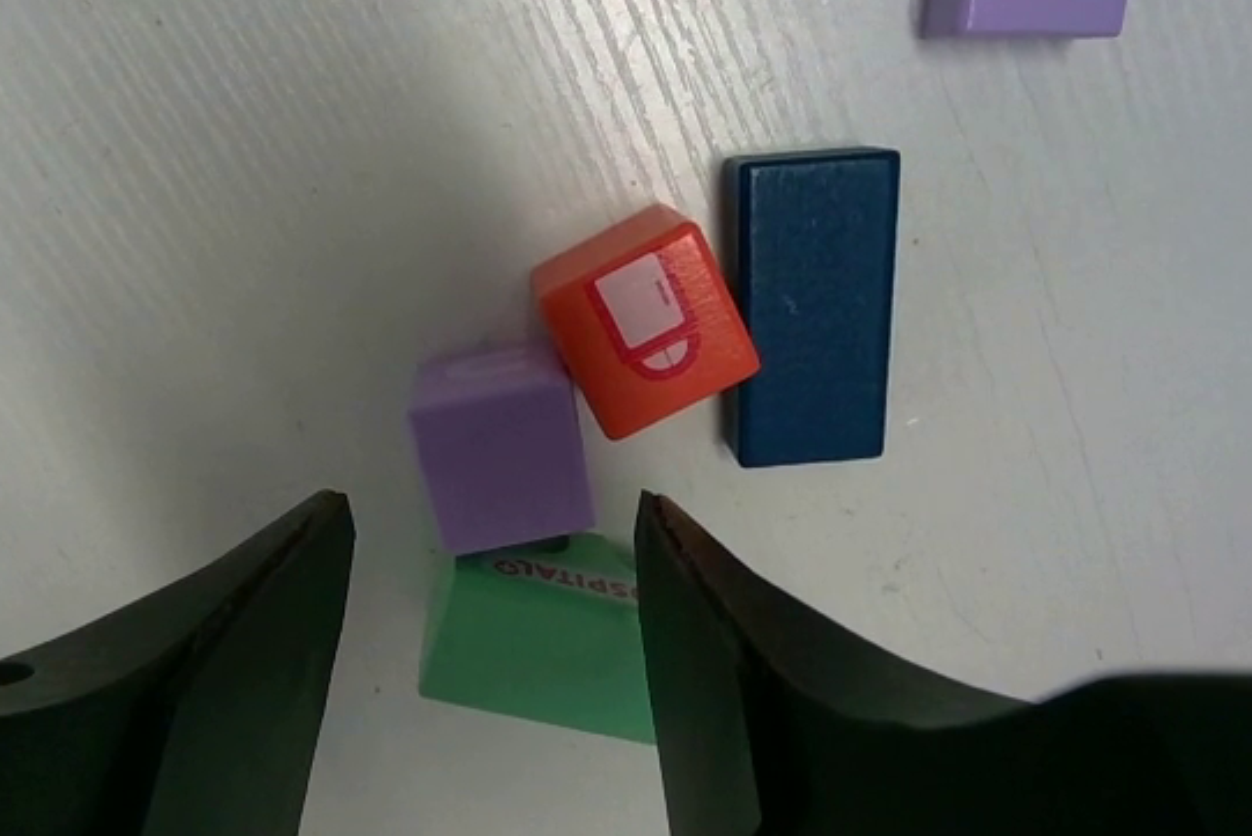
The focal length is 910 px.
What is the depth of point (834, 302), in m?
0.17
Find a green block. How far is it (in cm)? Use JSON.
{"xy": [533, 626], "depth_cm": 17.3}
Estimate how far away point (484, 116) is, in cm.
17.0
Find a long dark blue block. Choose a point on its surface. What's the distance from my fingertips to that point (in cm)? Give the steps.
Where the fingertips would meet: at (492, 515), depth ≈ 14.9 cm
Long dark blue block: at (815, 216), depth ≈ 16.4 cm
Forward = object depth - fingertip depth = 16.4 - 14.9 = 1.5 cm
Right of the fingertips ≈ 5.8 cm
Down from the fingertips ≈ -5.2 cm
Total distance = √(forward² + right² + down²) = √(1.5² + 5.8² + (-5.2)²) = 7.9 cm
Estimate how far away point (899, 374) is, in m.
0.19
